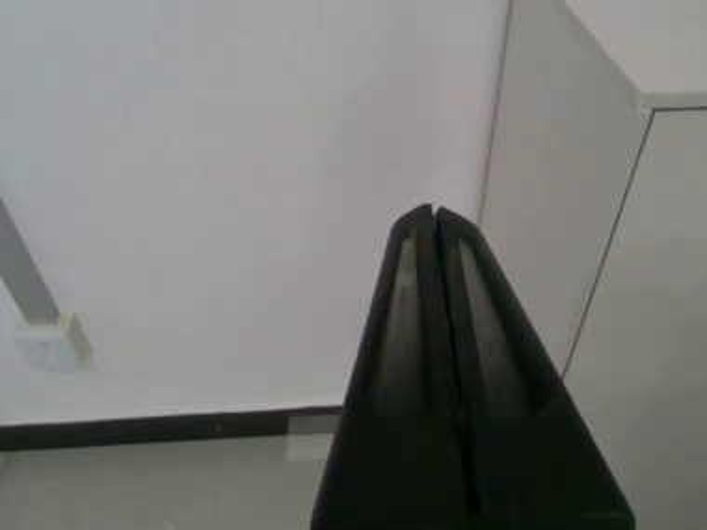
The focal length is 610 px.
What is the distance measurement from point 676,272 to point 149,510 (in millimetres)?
930

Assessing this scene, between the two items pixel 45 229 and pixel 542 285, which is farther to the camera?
pixel 45 229

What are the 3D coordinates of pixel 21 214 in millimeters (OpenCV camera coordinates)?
(-413, -63, 769)

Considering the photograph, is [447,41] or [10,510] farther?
[10,510]

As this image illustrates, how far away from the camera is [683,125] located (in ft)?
1.192

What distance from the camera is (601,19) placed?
441mm

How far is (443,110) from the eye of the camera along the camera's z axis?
696mm

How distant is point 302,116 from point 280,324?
0.358m

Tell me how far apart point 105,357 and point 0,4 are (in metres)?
0.542

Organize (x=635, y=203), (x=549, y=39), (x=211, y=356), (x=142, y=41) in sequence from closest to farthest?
(x=635, y=203), (x=549, y=39), (x=142, y=41), (x=211, y=356)

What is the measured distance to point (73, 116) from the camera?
68.3 cm

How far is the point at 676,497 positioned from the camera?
0.764 meters

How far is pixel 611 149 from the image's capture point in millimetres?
411

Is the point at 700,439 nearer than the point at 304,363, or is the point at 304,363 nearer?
the point at 700,439

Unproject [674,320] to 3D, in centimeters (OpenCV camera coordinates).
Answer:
(26.6, 4.6, 48.8)

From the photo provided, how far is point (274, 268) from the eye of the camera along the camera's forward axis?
2.801 ft

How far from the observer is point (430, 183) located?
0.765 meters

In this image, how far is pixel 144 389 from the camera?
3.354ft

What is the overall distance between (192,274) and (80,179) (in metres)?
0.192

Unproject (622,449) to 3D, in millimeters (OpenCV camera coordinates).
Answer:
(292, 201, 646)

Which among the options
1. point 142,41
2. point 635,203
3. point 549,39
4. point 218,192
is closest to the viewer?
point 635,203

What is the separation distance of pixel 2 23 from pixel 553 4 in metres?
0.534

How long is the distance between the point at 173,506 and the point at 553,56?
3.039ft
